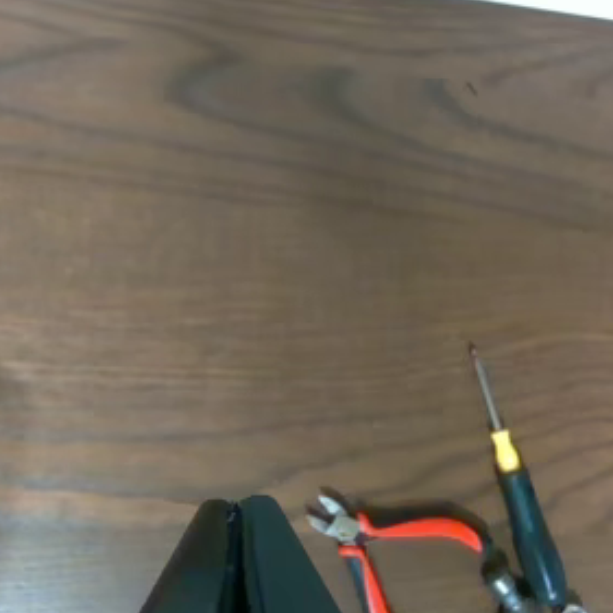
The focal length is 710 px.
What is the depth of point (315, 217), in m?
0.434
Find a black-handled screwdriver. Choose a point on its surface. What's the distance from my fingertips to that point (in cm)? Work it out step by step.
Where the fingertips would meet: pixel (225, 553), depth ≈ 9.5 cm
Black-handled screwdriver: pixel (542, 561), depth ≈ 40.1 cm
Forward = object depth - fingertip depth = 40.1 - 9.5 = 30.6 cm
Right of the fingertips ≈ 18.0 cm
Down from the fingertips ≈ 11.8 cm
Total distance = √(forward² + right² + down²) = √(30.6² + 18.0² + 11.8²) = 37.4 cm
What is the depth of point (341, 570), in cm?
39.7
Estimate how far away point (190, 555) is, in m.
0.075
